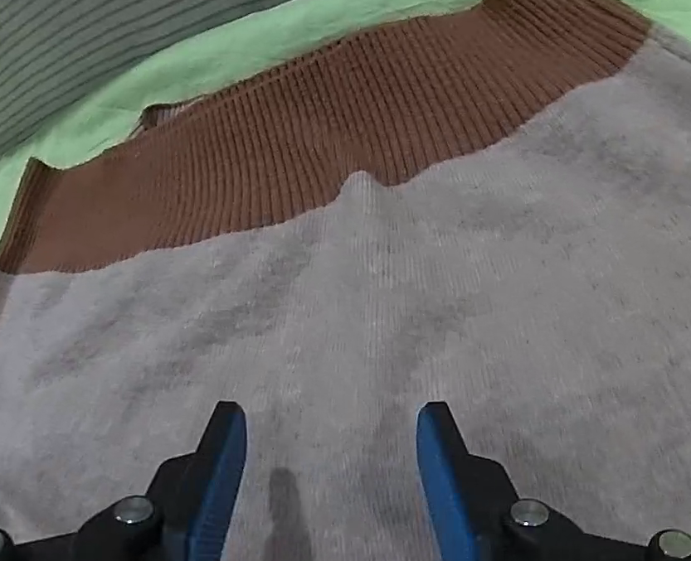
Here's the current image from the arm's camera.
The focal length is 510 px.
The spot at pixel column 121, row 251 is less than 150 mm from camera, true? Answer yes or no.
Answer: No.
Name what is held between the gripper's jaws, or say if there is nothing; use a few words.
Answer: nothing, the jaws are open
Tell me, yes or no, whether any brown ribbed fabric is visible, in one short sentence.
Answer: Yes, there is a brown ribbed band of fabric.
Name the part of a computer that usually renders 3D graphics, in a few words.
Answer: the graphics card (GPU)
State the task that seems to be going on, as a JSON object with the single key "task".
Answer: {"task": "handling or folding a knitted garment"}
